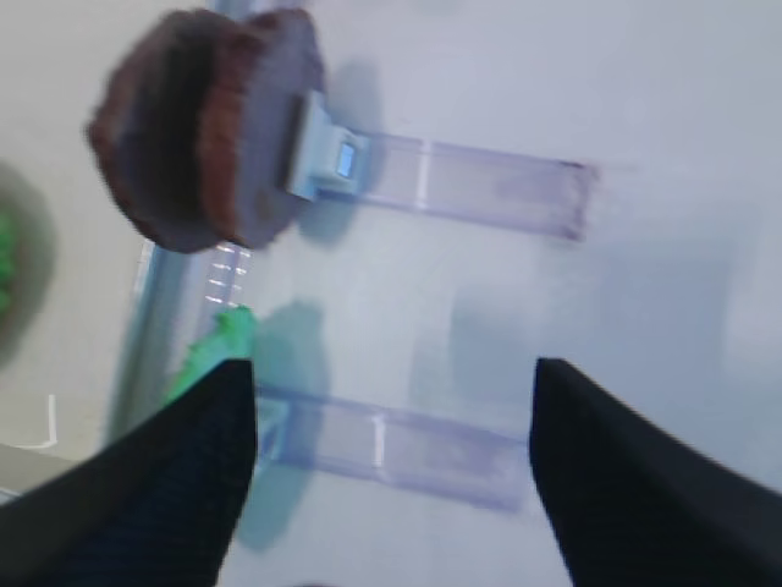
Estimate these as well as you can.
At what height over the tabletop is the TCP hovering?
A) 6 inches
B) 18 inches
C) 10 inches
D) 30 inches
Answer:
A)
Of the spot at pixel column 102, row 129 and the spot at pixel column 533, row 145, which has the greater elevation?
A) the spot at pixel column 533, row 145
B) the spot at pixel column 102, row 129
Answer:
B)
